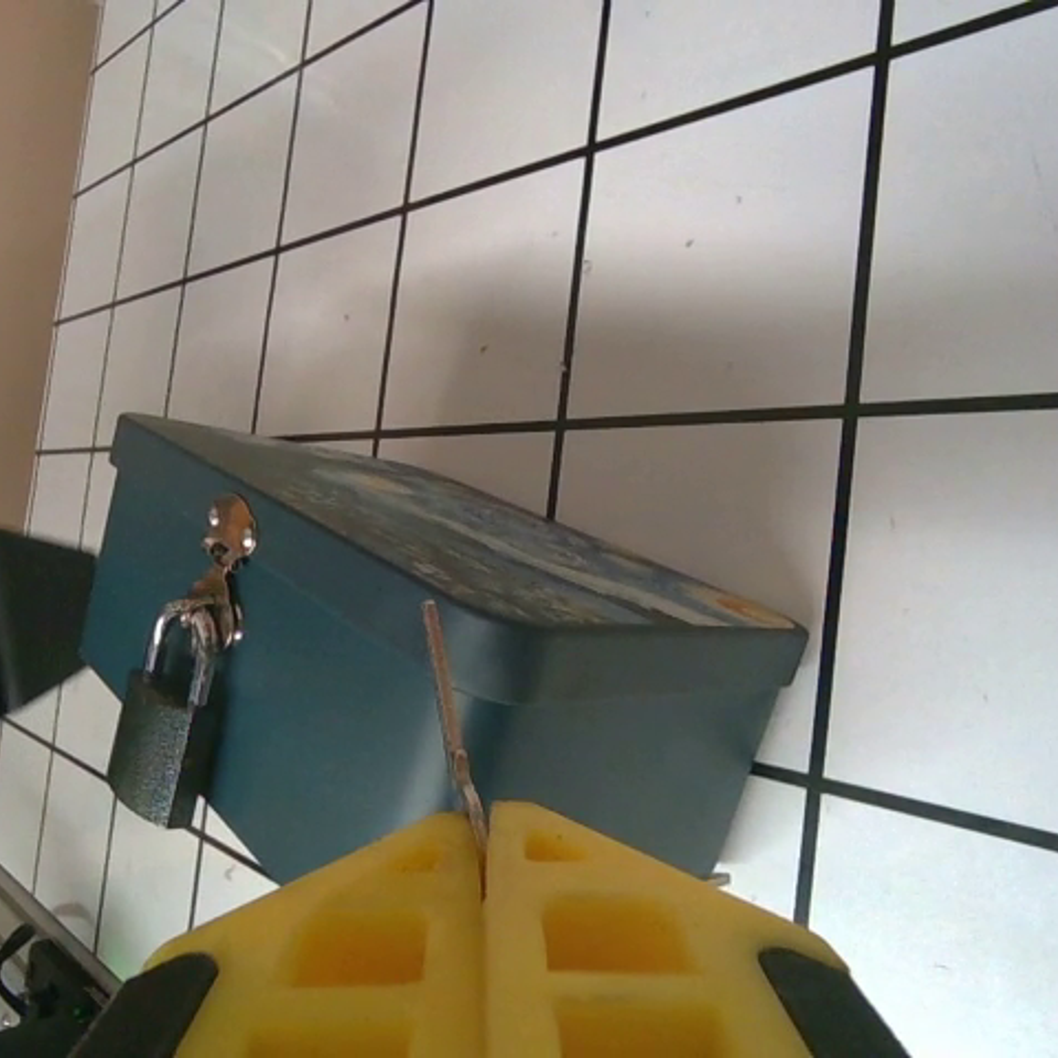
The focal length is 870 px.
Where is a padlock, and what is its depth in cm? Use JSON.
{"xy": [168, 728], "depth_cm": 19.6}
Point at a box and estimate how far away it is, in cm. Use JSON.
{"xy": [620, 682], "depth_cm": 16.1}
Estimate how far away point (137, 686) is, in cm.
20.2
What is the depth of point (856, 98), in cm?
24.3
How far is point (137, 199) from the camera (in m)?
0.583
